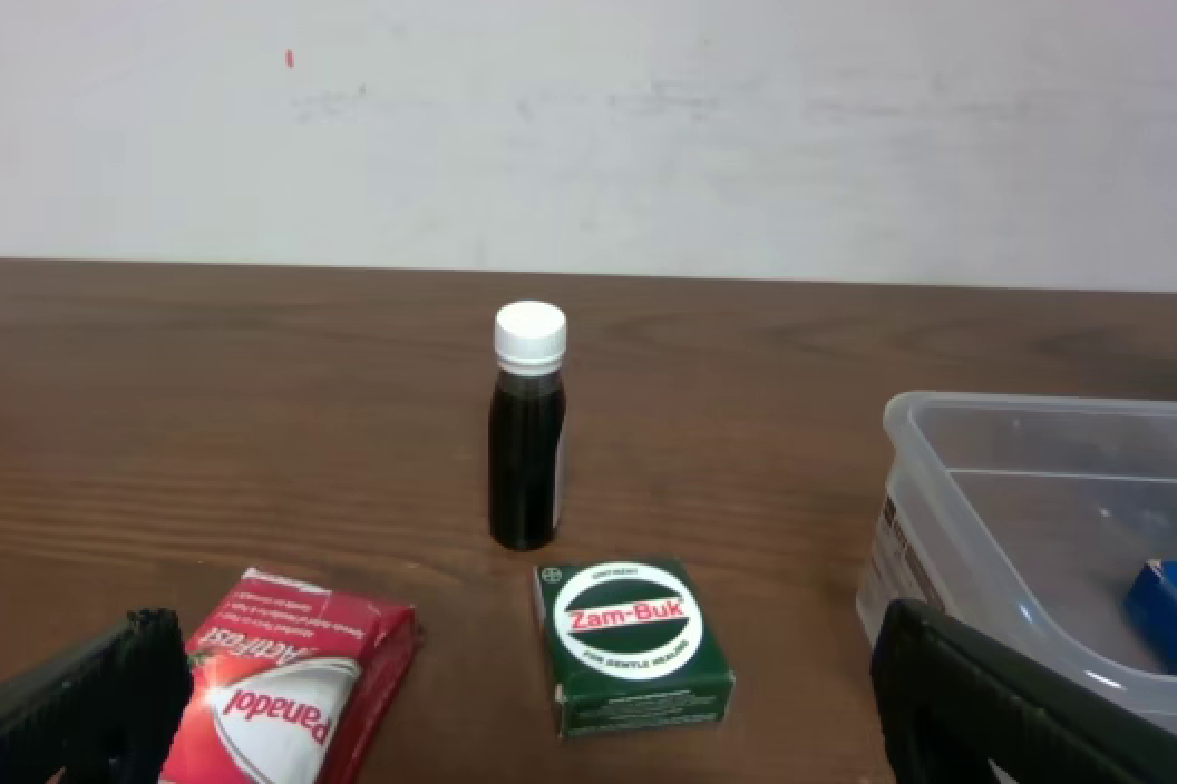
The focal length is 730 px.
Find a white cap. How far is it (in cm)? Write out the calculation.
Pixel: (531, 326)
Endpoints: (530, 301), (530, 375)
Span in pixels = 375 - 301 = 74 px
Physical span ~ 3.1 cm
Depth = focal length * physical span / span in pixels = 730 * 3.1 / 74 = 30.6 cm
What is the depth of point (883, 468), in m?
0.40
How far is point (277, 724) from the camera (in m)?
0.23
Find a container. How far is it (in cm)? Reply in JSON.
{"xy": [1051, 491], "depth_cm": 28.5}
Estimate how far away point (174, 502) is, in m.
0.37
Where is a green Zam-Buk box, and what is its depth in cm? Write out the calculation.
Pixel: (638, 669)
Endpoints: (546, 652), (713, 635)
Span in pixels = sqrt((713 - 546)**2 + (652 - 635)**2) = 168 px
Physical span ~ 6.3 cm
Depth = focal length * physical span / span in pixels = 730 * 6.3 / 168 = 27.4 cm
